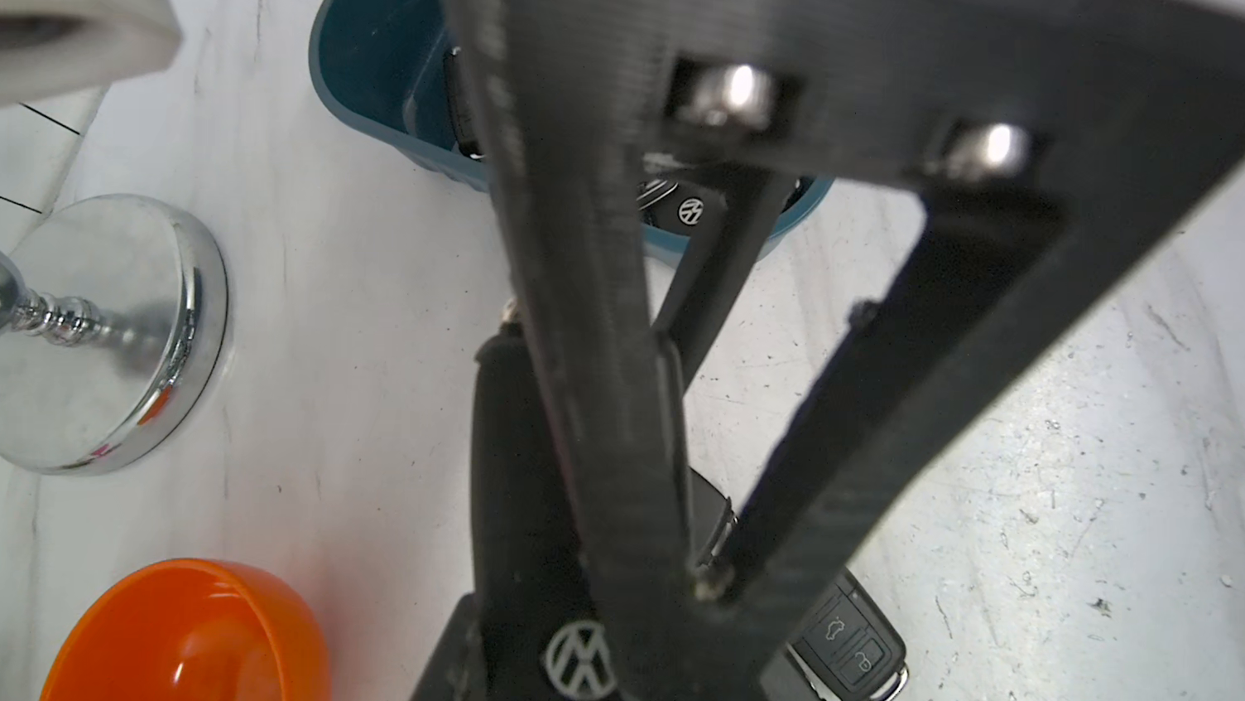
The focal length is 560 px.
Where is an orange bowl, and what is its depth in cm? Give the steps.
Position in the image: (185, 697)
Opposite edges: (47, 677), (329, 677)
Apparent size = 329 - 47 = 282 px
Actual size ≈ 10.9 cm
Depth = focal length * actual size / apparent size = 560 * 10.9 / 282 = 21.6 cm
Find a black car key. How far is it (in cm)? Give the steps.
Position in the image: (848, 645)
Opposite edges: (818, 677), (886, 619)
Apparent size = sqrt((886 - 818)^2 + (677 - 619)^2) = 89 px
Actual size ≈ 3.2 cm
Depth = focal length * actual size / apparent size = 560 * 3.2 / 89 = 20.1 cm
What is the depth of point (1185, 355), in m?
0.22
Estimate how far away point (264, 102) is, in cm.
32.9
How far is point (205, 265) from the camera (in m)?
0.30
